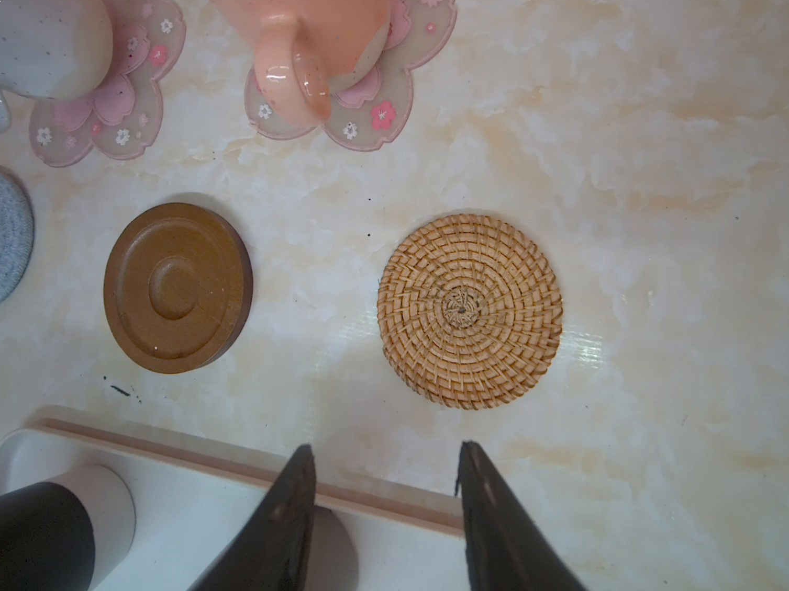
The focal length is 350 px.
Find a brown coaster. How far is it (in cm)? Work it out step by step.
Pixel: (177, 293)
Edges: (145, 368), (208, 210)
Apparent size = sqrt((208 - 145)**2 + (368 - 210)**2) = 170 px
Physical size ~ 10.9 cm
Depth = focal length * physical size / apparent size = 350 * 10.9 / 170 = 22.4 cm
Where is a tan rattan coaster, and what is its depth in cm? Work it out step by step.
Pixel: (470, 302)
Edges: (377, 311), (562, 311)
Apparent size = 562 - 377 = 185 px
Physical size ~ 10.6 cm
Depth = focal length * physical size / apparent size = 350 * 10.6 / 185 = 20.1 cm
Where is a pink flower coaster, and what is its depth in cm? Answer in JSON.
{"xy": [114, 118], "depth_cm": 27.0}
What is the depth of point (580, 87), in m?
0.211
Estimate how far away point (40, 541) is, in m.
0.189
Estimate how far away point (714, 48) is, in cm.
19.9
